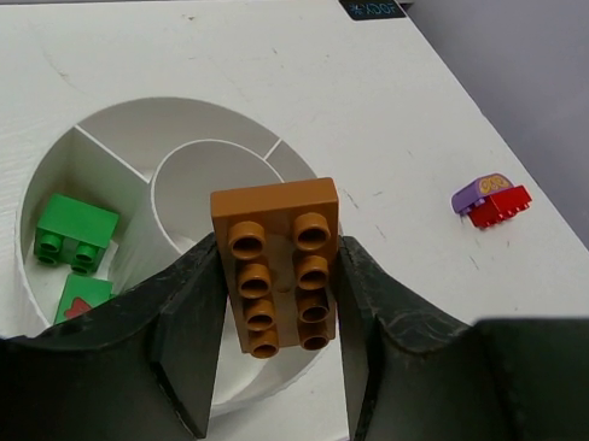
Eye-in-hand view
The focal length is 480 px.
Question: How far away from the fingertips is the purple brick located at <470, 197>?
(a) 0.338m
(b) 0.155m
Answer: a

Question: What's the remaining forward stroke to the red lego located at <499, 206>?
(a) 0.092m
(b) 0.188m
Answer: b

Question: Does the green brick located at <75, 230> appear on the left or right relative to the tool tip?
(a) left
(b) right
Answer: a

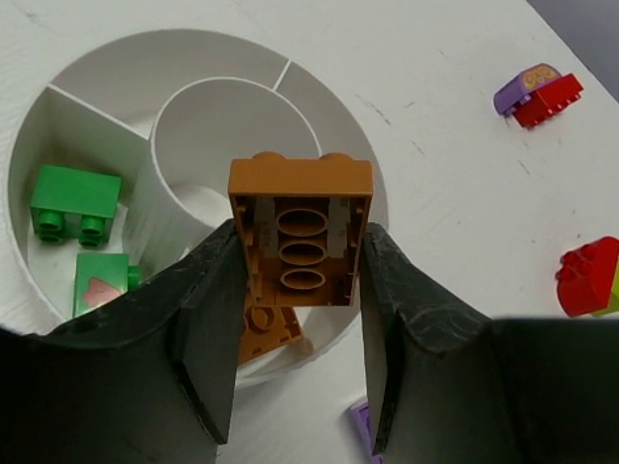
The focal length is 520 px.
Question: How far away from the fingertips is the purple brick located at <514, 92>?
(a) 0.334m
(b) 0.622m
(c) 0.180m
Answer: a

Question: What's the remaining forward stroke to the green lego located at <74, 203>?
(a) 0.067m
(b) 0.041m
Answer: b

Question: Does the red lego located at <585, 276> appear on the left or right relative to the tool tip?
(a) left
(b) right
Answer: b

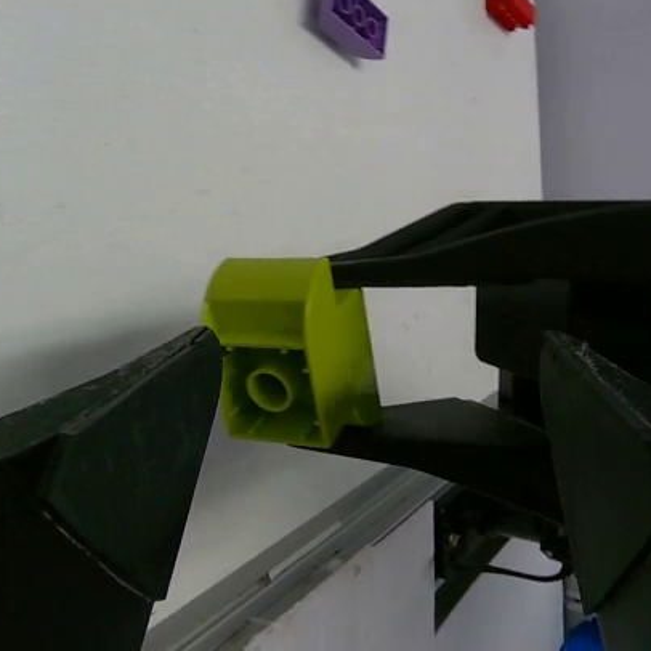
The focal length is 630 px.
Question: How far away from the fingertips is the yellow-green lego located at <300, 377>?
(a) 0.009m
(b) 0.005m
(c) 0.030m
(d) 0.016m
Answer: c

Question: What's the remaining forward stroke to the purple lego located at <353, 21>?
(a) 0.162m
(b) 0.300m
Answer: b

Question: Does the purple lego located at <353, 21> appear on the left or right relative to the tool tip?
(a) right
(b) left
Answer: b

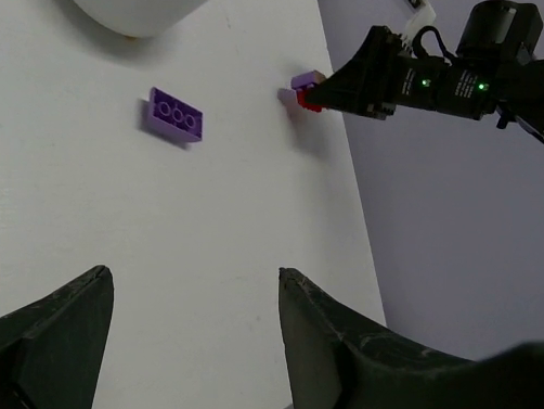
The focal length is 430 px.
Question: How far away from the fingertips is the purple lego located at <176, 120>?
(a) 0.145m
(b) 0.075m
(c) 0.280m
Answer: c

